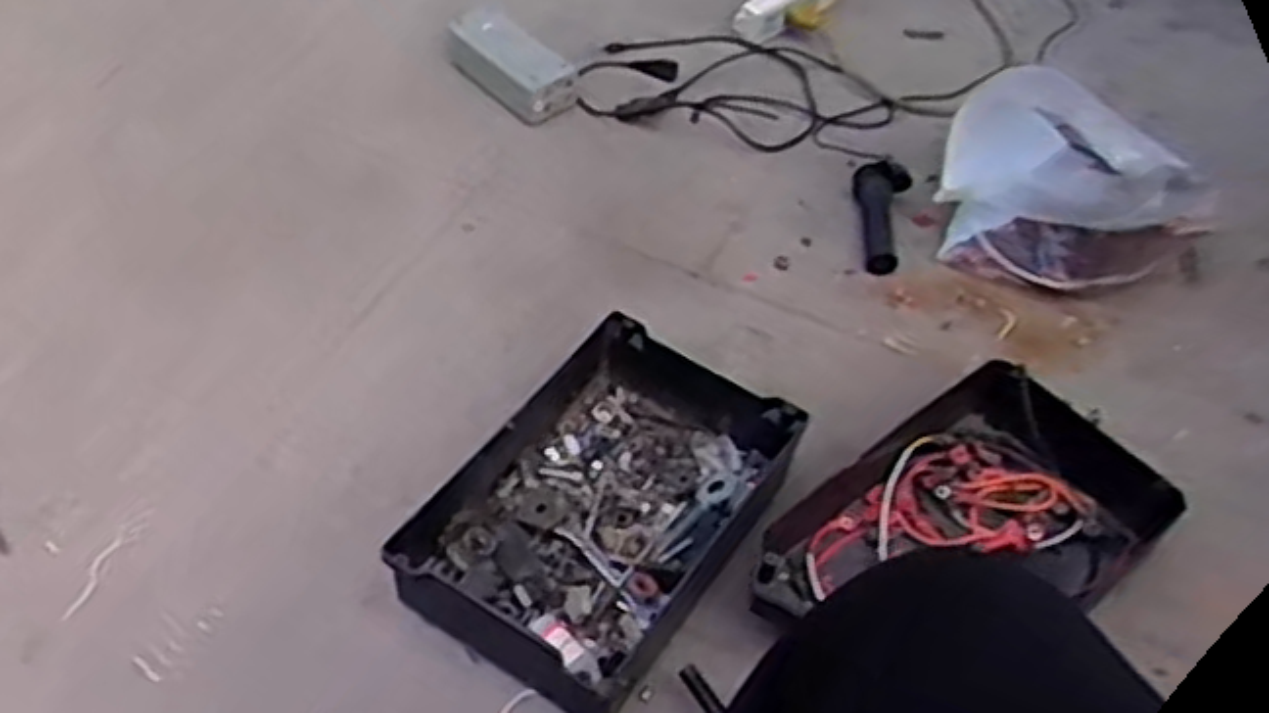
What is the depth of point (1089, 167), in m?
1.23
